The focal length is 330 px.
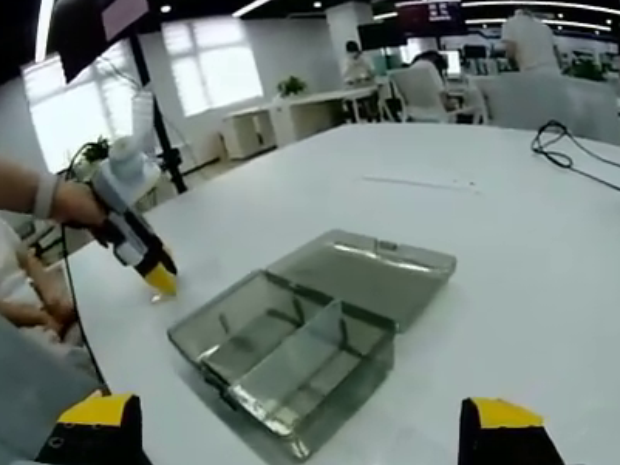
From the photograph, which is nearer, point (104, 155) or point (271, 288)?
point (271, 288)

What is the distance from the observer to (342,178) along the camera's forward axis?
2.283 ft

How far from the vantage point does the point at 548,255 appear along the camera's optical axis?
1.023ft

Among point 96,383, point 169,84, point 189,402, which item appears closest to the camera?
point 189,402

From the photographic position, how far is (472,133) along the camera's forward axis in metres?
0.896

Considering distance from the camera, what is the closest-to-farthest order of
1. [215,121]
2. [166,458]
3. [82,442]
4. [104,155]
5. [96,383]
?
[82,442] → [166,458] → [96,383] → [104,155] → [215,121]

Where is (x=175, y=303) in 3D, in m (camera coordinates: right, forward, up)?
(-0.171, 0.385, -0.089)

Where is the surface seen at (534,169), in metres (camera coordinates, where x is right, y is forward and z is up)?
(0.462, 0.552, 0.139)

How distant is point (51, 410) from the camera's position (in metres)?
0.190

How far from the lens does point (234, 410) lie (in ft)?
0.741

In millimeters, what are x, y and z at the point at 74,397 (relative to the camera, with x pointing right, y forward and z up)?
(-227, 225, -156)

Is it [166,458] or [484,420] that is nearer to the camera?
[484,420]

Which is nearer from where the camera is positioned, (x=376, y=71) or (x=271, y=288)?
(x=271, y=288)

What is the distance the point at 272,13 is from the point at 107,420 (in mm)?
6483

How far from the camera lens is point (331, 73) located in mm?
5920

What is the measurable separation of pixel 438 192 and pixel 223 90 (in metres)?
5.123

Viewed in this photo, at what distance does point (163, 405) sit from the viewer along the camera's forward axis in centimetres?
23.9

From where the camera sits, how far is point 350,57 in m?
3.999

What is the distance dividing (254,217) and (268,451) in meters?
0.449

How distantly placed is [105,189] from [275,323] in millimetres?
245

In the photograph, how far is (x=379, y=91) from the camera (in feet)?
12.939

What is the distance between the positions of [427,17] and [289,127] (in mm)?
2200

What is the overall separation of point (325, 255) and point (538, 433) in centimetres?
30.8
